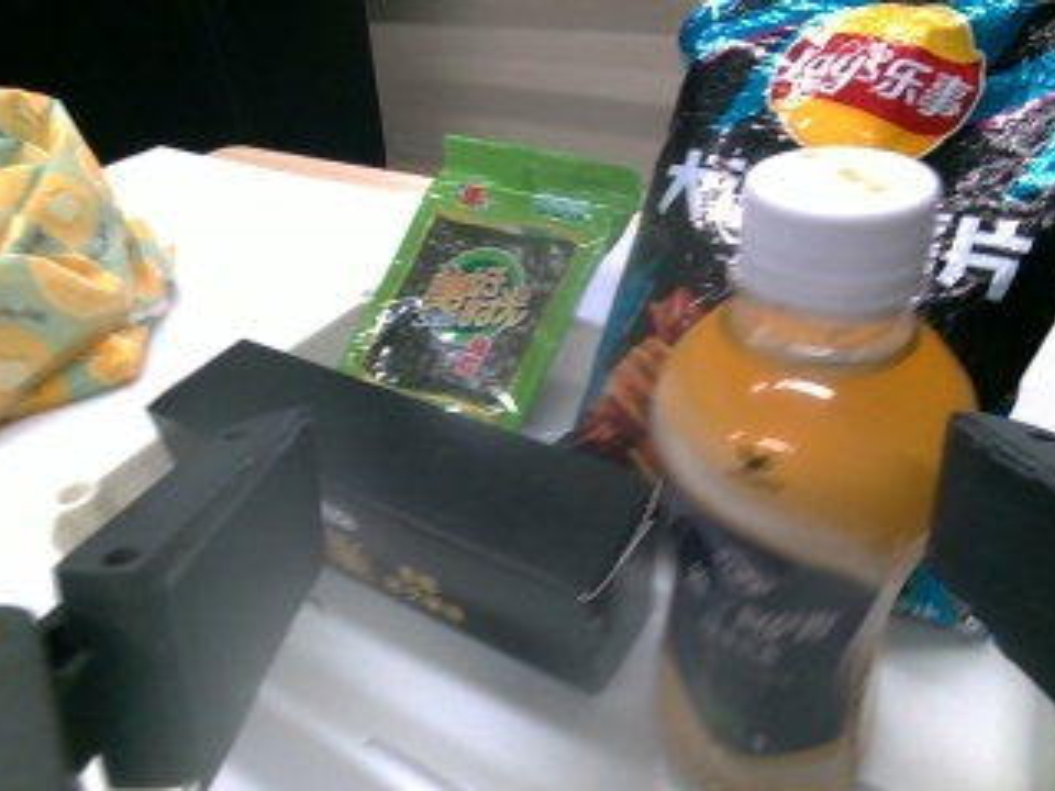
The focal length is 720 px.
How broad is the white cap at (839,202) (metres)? 0.029m
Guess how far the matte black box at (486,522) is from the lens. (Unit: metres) 0.209m
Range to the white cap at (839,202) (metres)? 0.111m
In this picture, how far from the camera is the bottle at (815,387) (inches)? 4.9in
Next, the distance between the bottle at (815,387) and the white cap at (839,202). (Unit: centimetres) 3.2cm
